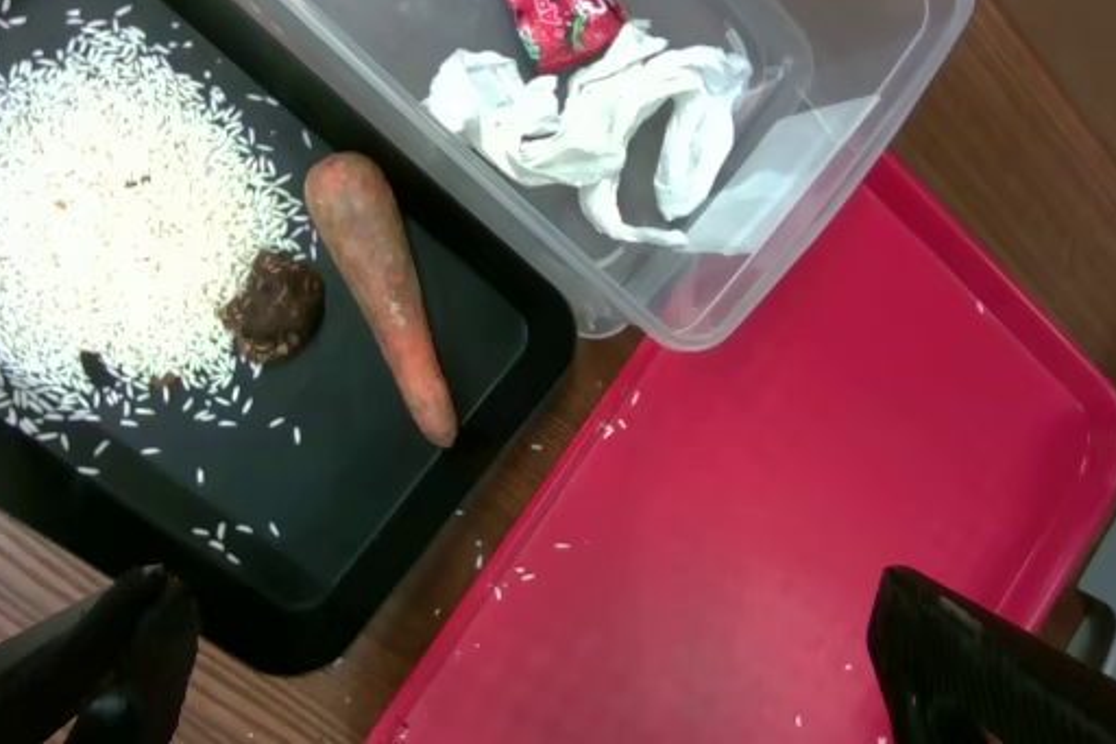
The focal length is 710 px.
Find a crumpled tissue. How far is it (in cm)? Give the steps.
Location: (598, 112)
Endpoints: (444, 63), (723, 163)
Span in the image = √((723 - 444)² + (163 - 63)²) = 296 px
Real span ≈ 13.0 cm
Depth = focal length · real span / span in the image = 710 · 13.0 / 296 = 31.2 cm
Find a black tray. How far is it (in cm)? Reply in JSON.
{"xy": [465, 417], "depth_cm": 32.1}
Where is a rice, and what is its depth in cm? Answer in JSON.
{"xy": [75, 199], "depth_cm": 27.3}
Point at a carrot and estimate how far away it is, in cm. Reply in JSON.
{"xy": [384, 286], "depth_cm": 28.0}
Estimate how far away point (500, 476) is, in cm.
32.9
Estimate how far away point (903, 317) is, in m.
0.38
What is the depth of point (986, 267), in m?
0.38
